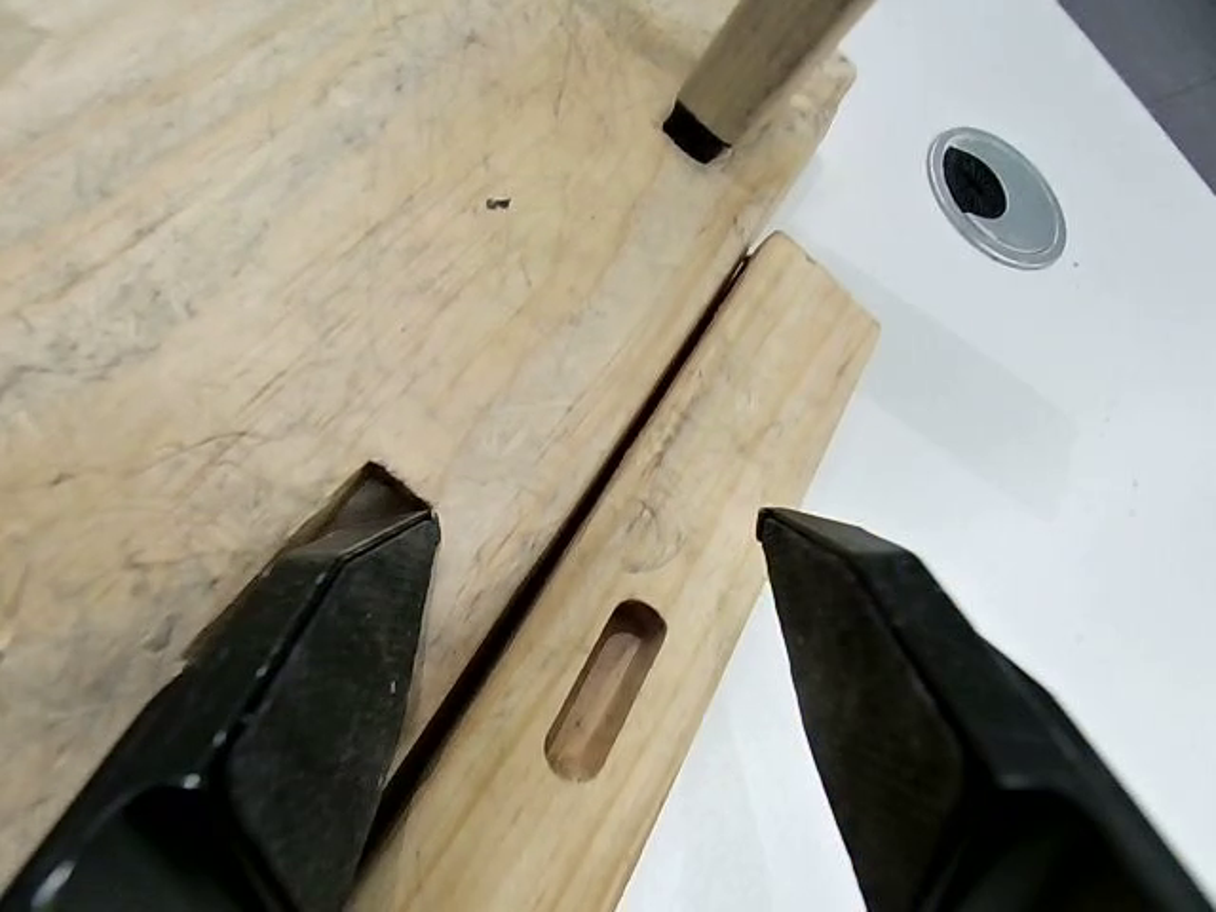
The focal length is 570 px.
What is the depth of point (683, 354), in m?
0.127
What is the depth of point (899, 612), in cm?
6.3
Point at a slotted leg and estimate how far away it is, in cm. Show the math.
Location: (658, 627)
Opposite edges: (557, 565), (721, 668)
Size in the image = √((721 - 557)² + (668 - 565)²) = 194 px
True size ≈ 3.6 cm
Depth = focal length × true size / size in the image = 570 × 3.6 / 194 = 10.6 cm
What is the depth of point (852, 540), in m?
0.078
